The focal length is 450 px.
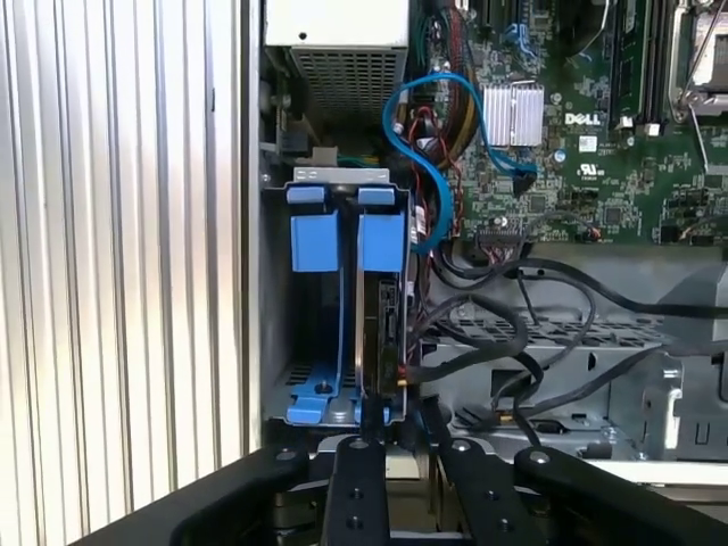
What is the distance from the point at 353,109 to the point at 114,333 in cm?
26.6

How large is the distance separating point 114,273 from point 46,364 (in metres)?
0.098

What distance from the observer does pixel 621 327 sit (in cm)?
33.0

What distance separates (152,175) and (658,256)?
1.349ft

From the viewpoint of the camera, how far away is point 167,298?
370 millimetres

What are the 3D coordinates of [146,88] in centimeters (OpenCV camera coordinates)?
(-17.4, -15.3, 35.7)

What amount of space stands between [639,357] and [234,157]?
0.315 m

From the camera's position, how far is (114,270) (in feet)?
1.207

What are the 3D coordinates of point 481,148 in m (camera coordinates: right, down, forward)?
(0.089, -0.098, 0.337)

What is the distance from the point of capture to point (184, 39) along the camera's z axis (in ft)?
1.165

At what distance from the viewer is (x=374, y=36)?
192 millimetres

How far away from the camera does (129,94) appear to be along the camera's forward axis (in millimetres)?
357

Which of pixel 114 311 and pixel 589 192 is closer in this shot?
pixel 589 192

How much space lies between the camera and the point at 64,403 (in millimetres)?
375

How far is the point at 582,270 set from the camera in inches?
14.10

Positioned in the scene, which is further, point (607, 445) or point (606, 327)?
point (606, 327)

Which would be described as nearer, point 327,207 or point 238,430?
point 327,207

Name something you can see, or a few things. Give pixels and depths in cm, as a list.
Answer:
- disk (382, 323): 21.7 cm
